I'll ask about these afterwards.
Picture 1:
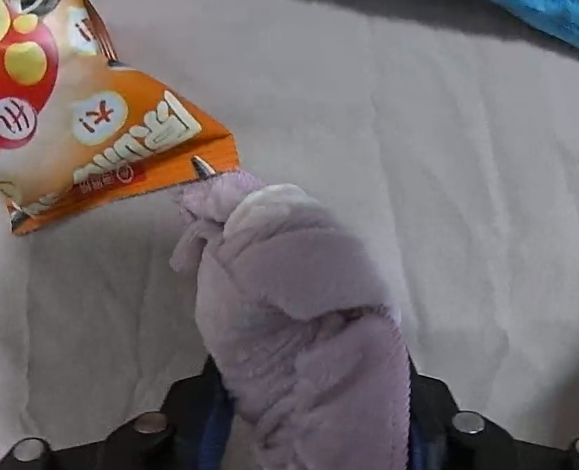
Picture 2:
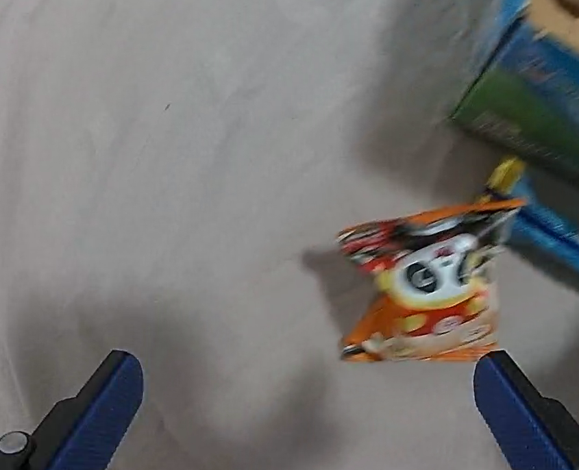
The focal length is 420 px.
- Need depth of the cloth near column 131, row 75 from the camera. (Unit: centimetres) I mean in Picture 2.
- 27.3 cm
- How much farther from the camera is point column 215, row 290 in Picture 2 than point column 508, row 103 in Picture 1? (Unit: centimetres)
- 10.0 cm
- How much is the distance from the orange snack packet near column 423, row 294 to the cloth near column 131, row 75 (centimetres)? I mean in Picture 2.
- 24.1 cm
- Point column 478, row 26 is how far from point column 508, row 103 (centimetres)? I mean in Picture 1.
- 3.5 cm
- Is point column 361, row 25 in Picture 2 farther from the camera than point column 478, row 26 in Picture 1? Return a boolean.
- true
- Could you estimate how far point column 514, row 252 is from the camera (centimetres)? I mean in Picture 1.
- 14.8 cm
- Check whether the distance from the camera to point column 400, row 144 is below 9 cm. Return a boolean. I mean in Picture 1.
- false
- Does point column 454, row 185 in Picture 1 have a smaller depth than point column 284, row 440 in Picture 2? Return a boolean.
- true
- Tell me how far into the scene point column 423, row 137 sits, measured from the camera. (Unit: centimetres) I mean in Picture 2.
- 23.9 cm
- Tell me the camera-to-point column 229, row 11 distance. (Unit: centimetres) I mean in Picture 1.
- 15.3 cm
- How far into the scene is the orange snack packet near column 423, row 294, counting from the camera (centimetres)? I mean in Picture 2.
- 17.4 cm
